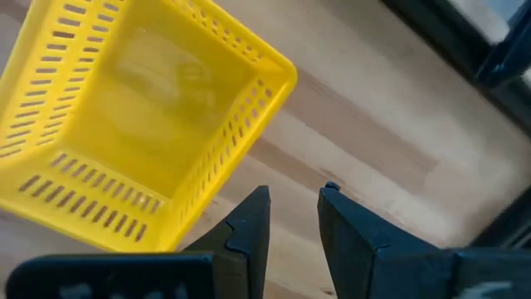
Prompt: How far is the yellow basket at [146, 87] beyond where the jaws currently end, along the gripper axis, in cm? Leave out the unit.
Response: 9.2

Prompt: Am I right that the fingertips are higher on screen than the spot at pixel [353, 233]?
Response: yes

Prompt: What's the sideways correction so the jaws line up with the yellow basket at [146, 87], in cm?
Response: 9.6 left

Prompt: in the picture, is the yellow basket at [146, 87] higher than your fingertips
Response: yes

